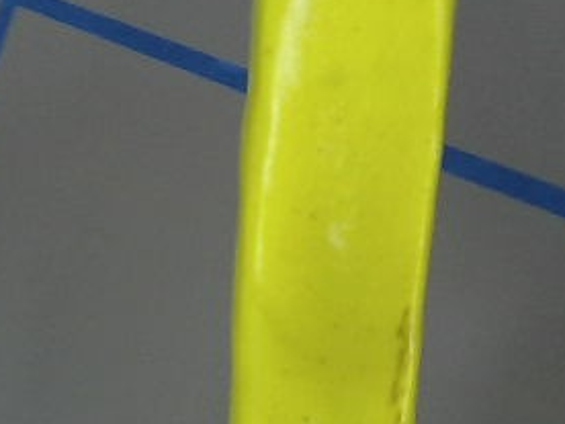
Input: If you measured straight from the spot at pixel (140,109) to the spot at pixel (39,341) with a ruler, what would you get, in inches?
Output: Approximately 4.6 inches.
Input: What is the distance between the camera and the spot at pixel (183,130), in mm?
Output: Its depth is about 419 millimetres.
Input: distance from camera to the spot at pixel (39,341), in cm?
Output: That's 43.5 centimetres.
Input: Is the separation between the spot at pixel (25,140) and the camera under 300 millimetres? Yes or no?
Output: no
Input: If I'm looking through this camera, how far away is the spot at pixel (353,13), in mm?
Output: 153 millimetres, roughly.
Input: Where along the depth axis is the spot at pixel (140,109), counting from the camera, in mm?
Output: Maybe 429 millimetres.
